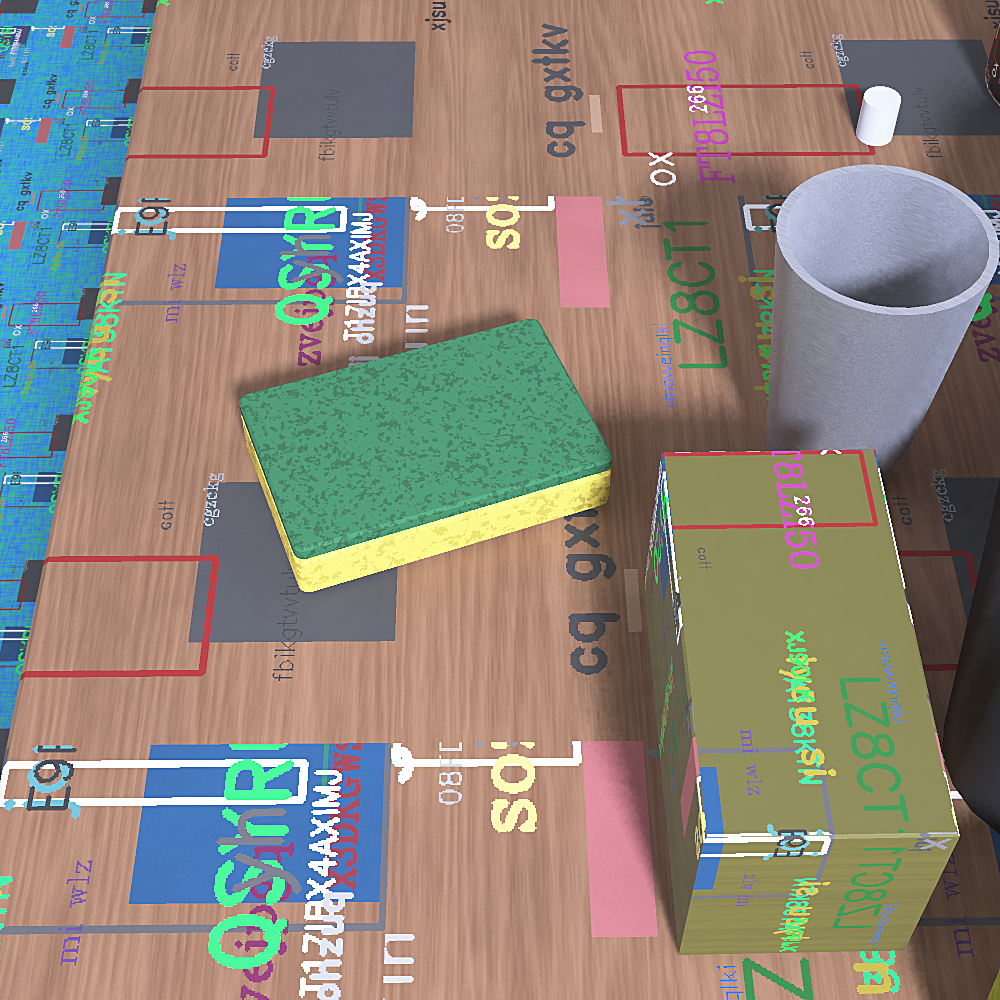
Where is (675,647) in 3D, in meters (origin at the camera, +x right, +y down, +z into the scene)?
(0.048, 0.041, 0.448)

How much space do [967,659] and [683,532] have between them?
9.9 cm

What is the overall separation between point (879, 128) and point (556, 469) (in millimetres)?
238

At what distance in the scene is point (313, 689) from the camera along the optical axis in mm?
506

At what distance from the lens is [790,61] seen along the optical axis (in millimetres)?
706

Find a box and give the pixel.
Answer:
(790, 707)

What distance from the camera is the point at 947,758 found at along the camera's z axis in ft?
1.602

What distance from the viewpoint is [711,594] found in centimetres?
44.3

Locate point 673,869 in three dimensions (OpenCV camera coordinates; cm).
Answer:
(4.9, 10.5, 46.0)

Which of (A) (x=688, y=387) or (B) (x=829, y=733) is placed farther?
(A) (x=688, y=387)

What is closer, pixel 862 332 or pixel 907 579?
pixel 862 332

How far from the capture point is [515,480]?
527mm

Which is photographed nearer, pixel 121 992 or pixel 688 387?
pixel 121 992

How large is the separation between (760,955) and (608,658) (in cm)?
10.5

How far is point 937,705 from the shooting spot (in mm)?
503

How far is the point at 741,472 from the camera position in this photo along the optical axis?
0.470 metres

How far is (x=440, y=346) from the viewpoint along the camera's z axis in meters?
0.564

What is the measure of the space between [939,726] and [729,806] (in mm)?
123

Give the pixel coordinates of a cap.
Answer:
(878, 116)
